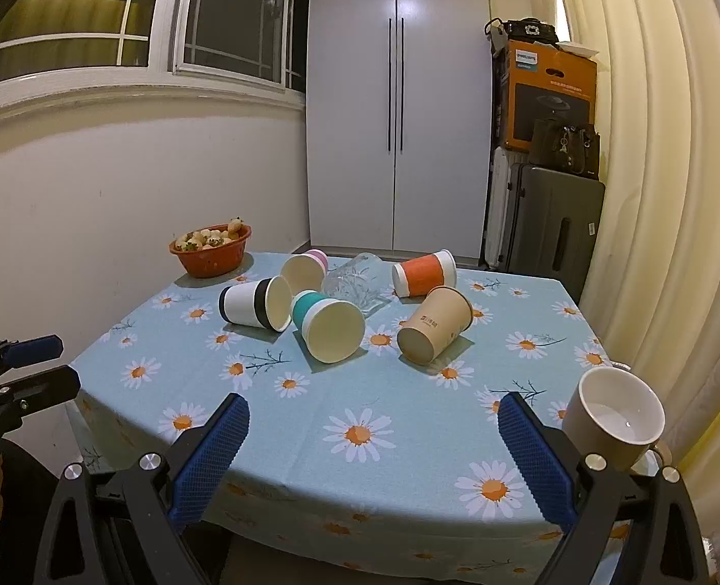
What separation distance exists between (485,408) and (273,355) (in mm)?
260

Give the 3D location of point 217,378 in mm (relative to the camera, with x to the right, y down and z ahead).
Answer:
(-171, 100, 338)

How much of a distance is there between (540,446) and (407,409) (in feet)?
0.78

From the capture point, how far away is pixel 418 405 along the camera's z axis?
0.30m

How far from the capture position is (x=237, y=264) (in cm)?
63.6

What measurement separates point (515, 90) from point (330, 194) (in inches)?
45.50

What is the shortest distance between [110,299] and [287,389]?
672 millimetres

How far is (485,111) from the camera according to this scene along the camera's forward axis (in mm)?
1351

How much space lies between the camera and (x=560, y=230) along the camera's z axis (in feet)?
3.44

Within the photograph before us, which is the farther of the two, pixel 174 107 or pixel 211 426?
pixel 174 107

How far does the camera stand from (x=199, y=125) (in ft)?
2.87

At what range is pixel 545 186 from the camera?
3.284 feet

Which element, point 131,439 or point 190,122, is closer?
point 131,439

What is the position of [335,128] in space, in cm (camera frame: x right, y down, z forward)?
(-14.3, -91.5, 158.2)

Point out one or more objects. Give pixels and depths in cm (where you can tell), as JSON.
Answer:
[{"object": "beige mug", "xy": [613, 419], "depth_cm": 22.2}, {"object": "orange-banded cup", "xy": [424, 273], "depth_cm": 48.3}, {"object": "teal-banded cup", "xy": [326, 324], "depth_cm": 34.8}, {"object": "pink cup", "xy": [305, 269], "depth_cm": 49.3}, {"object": "clear glass", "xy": [354, 280]}, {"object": "daisy tablecloth", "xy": [375, 380], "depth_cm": 33.9}]

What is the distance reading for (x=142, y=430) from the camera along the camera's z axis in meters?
0.26

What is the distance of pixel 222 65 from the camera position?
3.019ft

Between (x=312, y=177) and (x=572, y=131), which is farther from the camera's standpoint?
(x=312, y=177)
